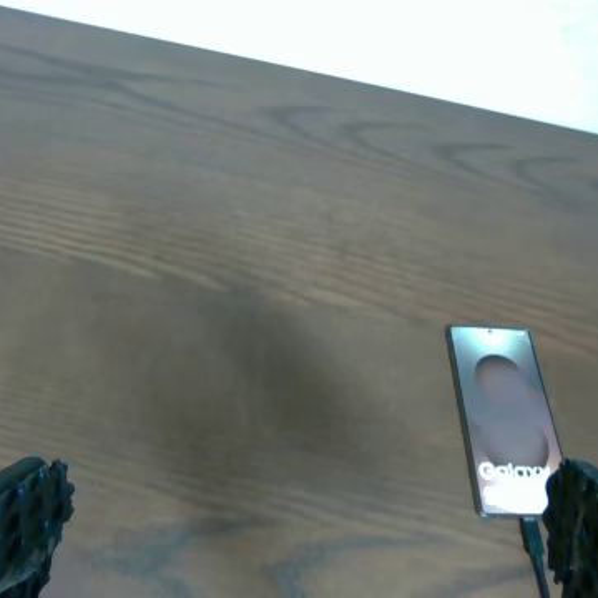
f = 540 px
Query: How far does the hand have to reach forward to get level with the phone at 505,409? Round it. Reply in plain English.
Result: The approach depth from the fingertips to the phone at 505,409 is about 11 inches.
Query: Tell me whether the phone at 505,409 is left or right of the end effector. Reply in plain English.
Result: The lateral correction needed for the phone at 505,409 is to the right.
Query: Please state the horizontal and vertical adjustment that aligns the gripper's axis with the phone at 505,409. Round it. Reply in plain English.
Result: The in-plane displacement from the gripper axis to the phone at 505,409 amounts to 6 inches to the right and 8 inches down.
